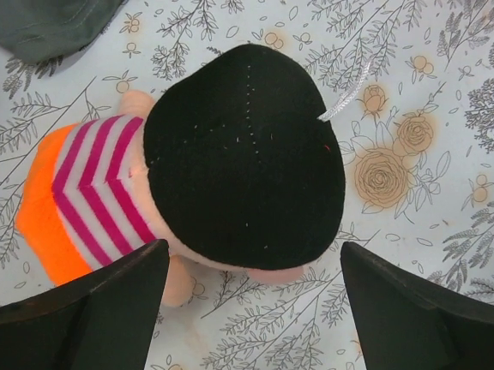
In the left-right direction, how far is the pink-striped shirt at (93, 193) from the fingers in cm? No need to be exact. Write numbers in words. Seven centimetres left.
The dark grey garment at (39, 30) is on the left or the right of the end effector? Left.
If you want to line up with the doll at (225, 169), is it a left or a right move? Left.
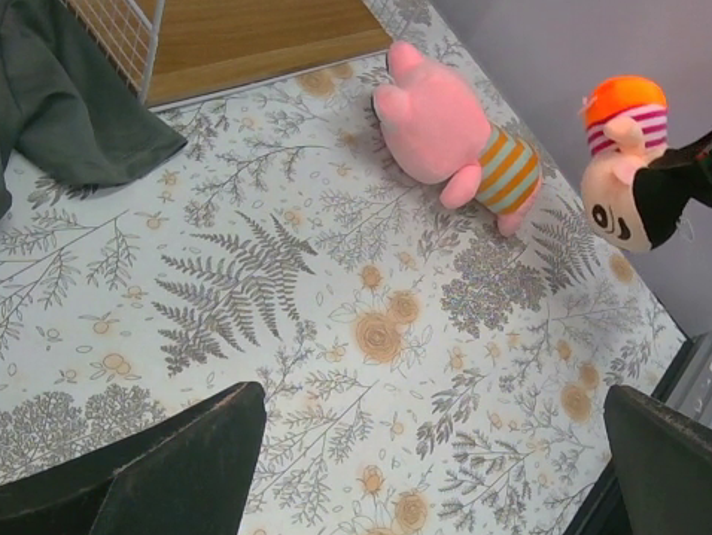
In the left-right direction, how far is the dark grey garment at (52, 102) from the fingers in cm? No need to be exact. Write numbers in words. Twenty-five centimetres left.
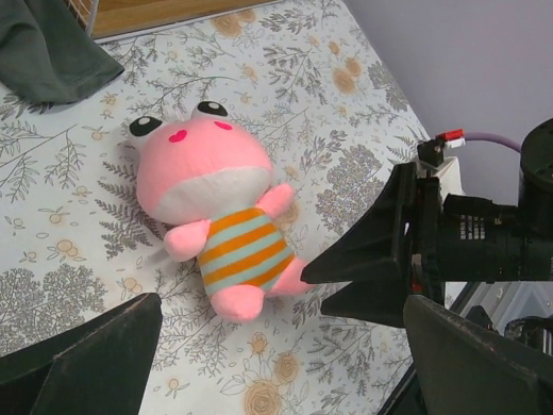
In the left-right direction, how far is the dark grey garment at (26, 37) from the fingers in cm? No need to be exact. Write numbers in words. Twenty-one centimetres left.
